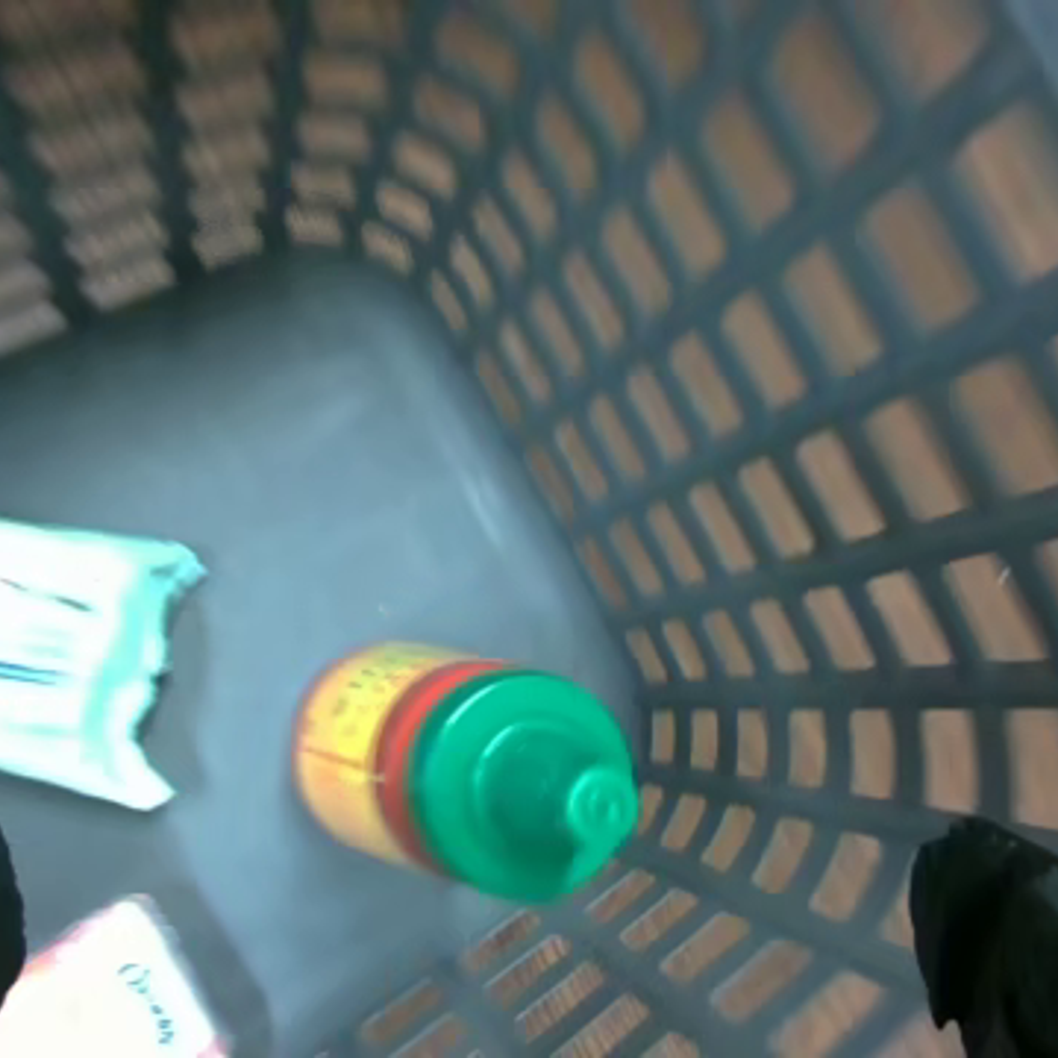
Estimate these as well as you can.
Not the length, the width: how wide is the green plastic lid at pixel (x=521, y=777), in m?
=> About 0.039 m across.
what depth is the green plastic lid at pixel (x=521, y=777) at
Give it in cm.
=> About 15.9 cm from the camera.
